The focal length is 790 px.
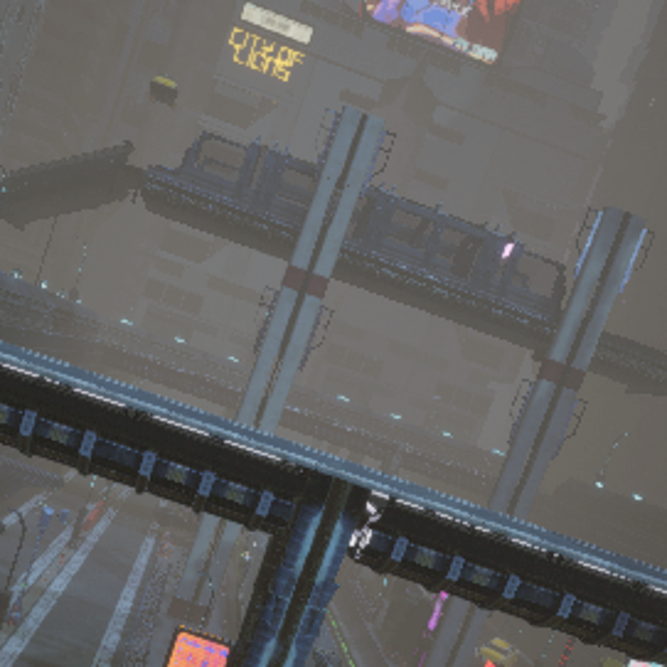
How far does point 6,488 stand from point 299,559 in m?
28.3

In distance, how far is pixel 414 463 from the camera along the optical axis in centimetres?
6819

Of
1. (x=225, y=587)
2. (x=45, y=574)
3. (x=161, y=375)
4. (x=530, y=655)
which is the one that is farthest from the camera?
(x=161, y=375)

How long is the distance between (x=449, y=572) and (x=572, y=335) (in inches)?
1079

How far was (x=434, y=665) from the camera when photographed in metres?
40.7

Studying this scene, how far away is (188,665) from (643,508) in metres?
38.0

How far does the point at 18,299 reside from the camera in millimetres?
37077

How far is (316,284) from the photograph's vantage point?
40.6 meters

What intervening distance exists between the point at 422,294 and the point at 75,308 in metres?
23.4

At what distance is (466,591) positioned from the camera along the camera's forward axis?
17561mm

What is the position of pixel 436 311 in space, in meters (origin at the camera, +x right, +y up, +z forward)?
(5.51, 0.82, 46.08)

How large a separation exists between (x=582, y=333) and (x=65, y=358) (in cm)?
3058

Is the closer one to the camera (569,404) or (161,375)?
(569,404)

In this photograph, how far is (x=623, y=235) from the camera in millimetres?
43008

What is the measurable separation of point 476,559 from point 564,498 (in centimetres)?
5108

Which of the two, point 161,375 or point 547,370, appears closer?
point 547,370

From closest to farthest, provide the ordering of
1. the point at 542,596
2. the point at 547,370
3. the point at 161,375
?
1. the point at 542,596
2. the point at 547,370
3. the point at 161,375

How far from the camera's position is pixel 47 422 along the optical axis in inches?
635

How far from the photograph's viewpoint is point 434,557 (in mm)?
17230

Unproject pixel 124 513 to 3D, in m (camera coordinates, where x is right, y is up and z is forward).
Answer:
(-16.46, -14.15, 58.62)

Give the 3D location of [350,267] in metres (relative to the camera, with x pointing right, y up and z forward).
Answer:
(0.63, 3.07, 42.51)

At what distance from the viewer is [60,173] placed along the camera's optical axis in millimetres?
40720
